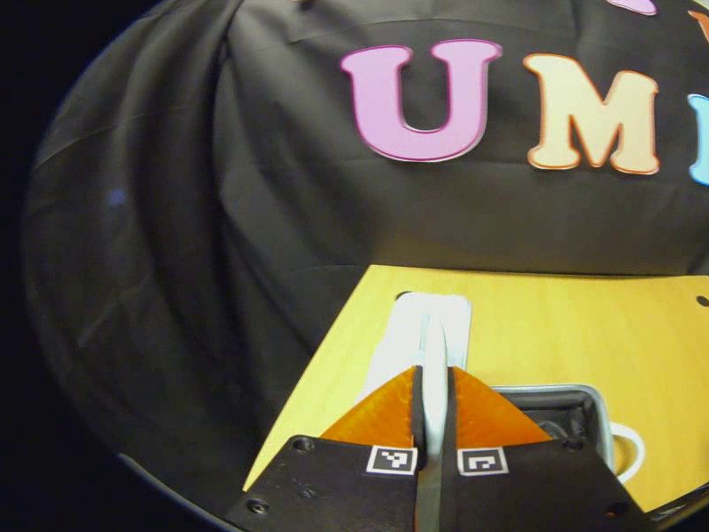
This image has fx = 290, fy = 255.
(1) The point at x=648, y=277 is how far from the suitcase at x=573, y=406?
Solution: approx. 58.7 cm
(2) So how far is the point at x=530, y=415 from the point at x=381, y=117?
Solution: approx. 69.9 cm
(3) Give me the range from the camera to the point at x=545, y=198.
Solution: approx. 49.3 cm
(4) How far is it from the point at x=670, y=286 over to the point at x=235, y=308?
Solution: approx. 128.6 cm
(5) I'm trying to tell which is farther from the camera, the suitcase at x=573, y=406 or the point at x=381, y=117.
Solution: the point at x=381, y=117
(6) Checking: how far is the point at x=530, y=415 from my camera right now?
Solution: approx. 33.1 cm
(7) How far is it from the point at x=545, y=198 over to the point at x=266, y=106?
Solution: approx. 71.9 cm
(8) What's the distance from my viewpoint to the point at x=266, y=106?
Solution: approx. 59.3 cm
